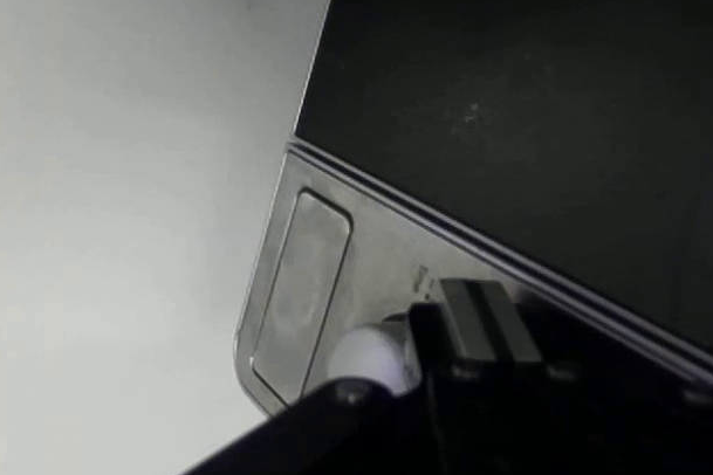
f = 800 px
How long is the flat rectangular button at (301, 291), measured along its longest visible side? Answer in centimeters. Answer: 5.8 cm
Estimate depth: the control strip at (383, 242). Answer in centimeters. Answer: 20.3 cm
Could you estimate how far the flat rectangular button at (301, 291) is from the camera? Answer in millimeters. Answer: 229 mm
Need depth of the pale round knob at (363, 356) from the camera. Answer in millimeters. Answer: 189 mm
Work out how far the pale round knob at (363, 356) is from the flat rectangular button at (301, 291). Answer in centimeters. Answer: 4.4 cm
